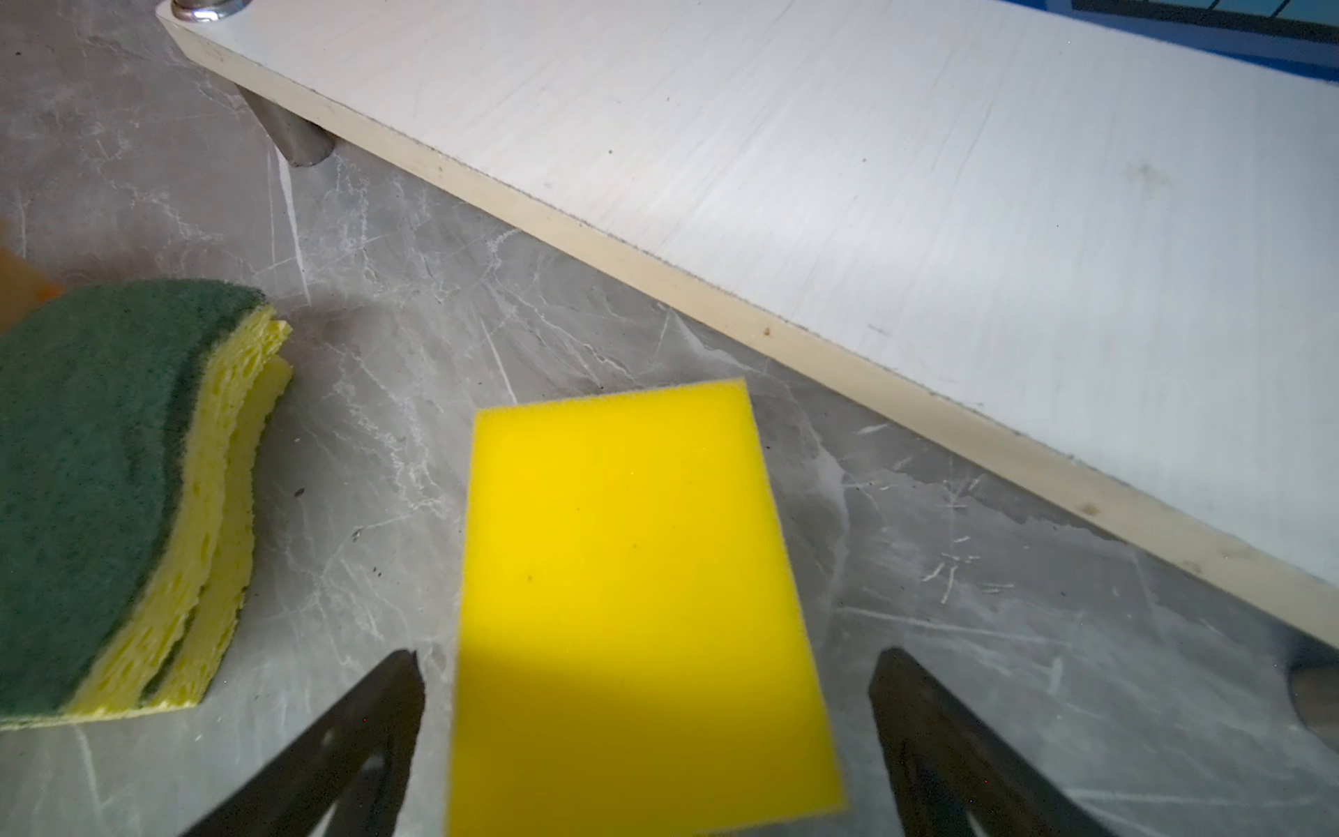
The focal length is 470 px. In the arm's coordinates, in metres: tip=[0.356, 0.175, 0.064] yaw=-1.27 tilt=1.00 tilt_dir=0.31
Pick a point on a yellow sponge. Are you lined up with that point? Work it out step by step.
Yellow sponge: pixel (622, 552)
Where the gripper would land if it went straight down: (648, 673)
Error right in the image ≈ -0.006 m
Error up in the image ≈ 0.022 m
Image right, in the arm's axes = (cos(yaw), sin(yaw)) = (cos(-1.27), sin(-1.27)) = (0.296, -0.955)
Image up, in the arm's axes = (-sin(yaw), cos(yaw)) = (0.955, 0.296)
Move = error right × image right + error up × image up = -0.006 × (0.296, -0.955) + 0.022 × (0.955, 0.296) = (0.019, 0.012) m
Target = tip + move = (0.356, 0.175) + (0.019, 0.012) = (0.375, 0.187) m
Distance to move = √(0.019² + 0.012²) = 0.022 m
Lined up (within 0.02 m)? 0.022 ≥ 0.02, so no
